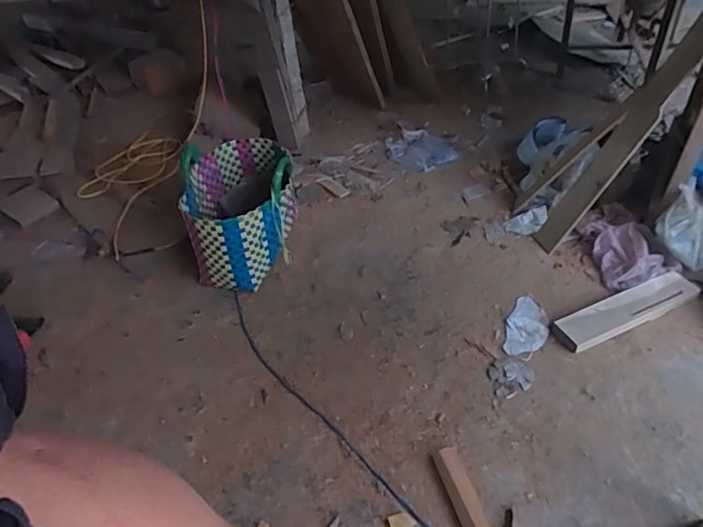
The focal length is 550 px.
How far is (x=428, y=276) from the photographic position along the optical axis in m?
1.86

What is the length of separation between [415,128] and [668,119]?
3.661ft

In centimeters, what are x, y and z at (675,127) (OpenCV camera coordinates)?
(138.0, -58.3, 233.8)

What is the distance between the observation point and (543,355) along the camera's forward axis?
156.9 cm

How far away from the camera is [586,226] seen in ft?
6.38

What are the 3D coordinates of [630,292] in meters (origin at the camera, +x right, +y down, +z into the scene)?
(0.876, 0.090, 1.724)

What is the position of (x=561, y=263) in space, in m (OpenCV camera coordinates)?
(0.716, 0.001, 1.870)

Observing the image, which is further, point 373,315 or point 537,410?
point 373,315

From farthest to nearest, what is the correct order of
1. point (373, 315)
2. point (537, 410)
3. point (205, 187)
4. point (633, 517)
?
point (205, 187), point (373, 315), point (537, 410), point (633, 517)

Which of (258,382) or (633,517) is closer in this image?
(633,517)

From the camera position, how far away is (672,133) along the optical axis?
2.36 meters

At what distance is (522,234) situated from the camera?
6.578ft

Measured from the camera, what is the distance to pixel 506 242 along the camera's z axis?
199.1 centimetres

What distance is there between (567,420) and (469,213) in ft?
3.00

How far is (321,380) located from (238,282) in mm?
494

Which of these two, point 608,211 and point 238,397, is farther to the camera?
point 608,211

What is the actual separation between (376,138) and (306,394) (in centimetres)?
154.2

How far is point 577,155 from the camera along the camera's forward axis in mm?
1958

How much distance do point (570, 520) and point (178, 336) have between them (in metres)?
1.21

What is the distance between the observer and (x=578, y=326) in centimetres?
161.1

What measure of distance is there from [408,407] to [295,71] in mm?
1600

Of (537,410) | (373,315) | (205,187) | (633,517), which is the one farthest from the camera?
(205,187)

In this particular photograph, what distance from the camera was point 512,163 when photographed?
2609 millimetres
